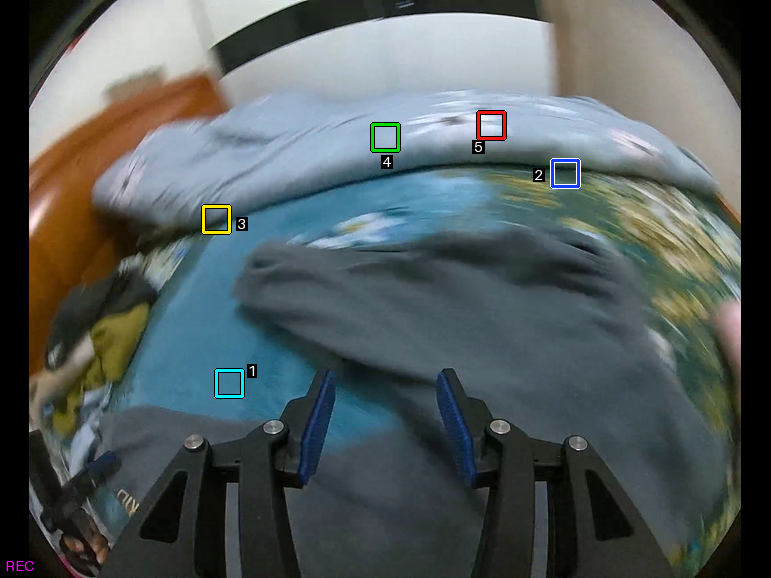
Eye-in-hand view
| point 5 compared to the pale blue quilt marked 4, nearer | Point 5 |
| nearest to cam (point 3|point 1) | Point 1 |
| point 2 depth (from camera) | 38.6 centimetres |
